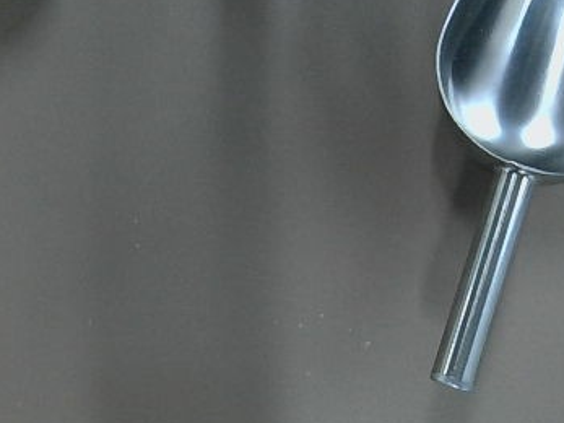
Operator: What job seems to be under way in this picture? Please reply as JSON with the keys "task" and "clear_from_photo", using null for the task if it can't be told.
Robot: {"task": null, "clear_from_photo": false}
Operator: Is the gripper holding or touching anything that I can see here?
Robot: Nothing that can be seen
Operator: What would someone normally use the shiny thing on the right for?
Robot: Scooping up loose, dry goods or ice
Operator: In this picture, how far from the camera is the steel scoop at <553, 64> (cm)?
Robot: 33.7 cm.
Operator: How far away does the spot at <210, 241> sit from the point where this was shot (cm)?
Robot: 36.8 cm.
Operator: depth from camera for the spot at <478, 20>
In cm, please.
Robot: 33.4 cm.
